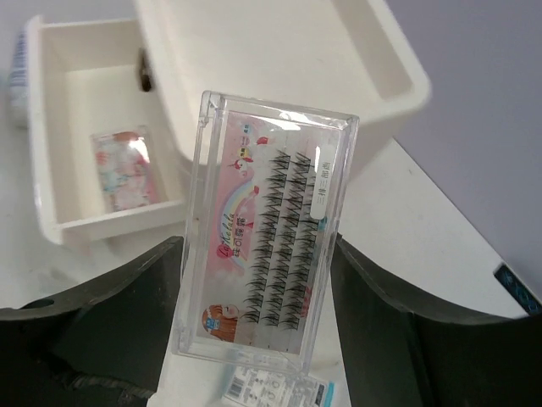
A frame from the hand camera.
### camera to the spot at pixel (506, 254) distance pls
Measure in inches. Return JSON.
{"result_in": 20.7}

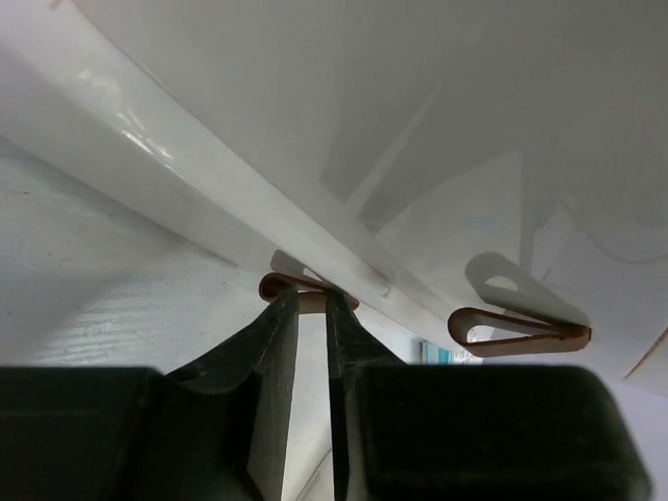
### camera to the spot at pixel (260, 326) distance pls
Measure in inches. Return JSON.
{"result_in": 4.2}

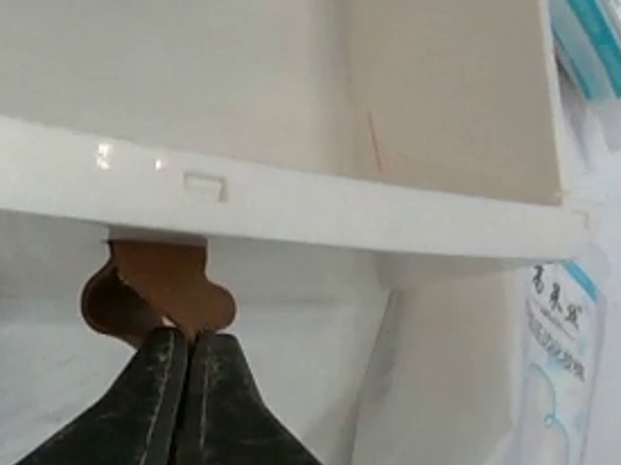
### camera to the spot at pixel (590, 66) distance pls
Measure in inches. Return JSON.
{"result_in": 15.3}

